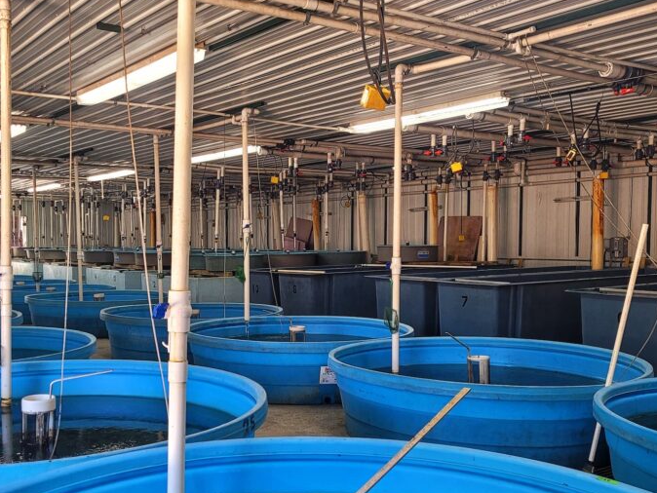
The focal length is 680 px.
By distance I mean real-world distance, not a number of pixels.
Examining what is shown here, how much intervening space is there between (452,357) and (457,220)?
1107 cm

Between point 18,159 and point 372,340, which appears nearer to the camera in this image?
point 372,340

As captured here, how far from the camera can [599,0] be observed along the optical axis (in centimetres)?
574

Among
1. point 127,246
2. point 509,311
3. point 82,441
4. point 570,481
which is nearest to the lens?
point 570,481

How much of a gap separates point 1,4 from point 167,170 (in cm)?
1329

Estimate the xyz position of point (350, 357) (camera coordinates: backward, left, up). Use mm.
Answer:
(-5944, -187, -971)

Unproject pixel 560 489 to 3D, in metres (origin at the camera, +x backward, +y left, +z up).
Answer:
(-2.57, -0.86, -0.91)

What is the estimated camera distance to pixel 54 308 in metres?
9.53

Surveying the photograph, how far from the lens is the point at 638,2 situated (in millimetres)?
5827

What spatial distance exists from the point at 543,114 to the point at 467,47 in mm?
4530

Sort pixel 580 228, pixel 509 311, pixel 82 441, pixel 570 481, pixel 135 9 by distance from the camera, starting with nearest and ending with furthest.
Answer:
pixel 570 481, pixel 82 441, pixel 135 9, pixel 509 311, pixel 580 228

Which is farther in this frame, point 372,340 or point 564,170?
point 564,170

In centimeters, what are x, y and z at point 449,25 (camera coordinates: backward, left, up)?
(-599, -101, 186)

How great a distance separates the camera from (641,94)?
7.97 metres

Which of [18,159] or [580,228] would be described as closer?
[18,159]

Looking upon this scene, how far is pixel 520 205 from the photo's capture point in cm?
1732

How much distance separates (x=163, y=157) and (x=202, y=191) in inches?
72.4

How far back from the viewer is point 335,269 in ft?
36.5

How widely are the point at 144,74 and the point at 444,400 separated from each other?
3856 millimetres

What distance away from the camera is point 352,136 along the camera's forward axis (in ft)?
42.0

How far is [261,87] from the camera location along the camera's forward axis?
8.52 m

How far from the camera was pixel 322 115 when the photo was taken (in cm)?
1041

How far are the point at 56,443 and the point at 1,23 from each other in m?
2.56
